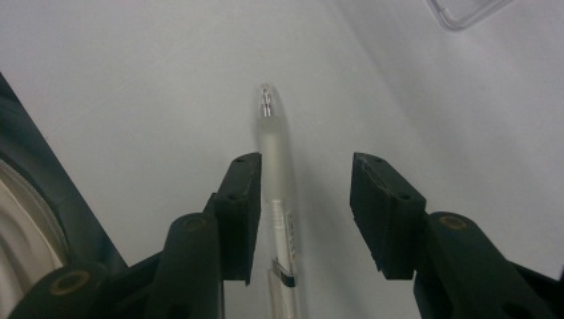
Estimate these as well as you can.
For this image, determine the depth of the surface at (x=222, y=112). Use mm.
143

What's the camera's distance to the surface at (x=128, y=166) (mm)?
148

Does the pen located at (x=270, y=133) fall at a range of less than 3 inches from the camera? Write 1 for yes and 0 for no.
0

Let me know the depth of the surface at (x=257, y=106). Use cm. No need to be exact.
14

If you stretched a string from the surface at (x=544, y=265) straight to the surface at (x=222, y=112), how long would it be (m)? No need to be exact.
0.17

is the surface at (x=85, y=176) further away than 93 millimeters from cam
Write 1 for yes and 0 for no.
1

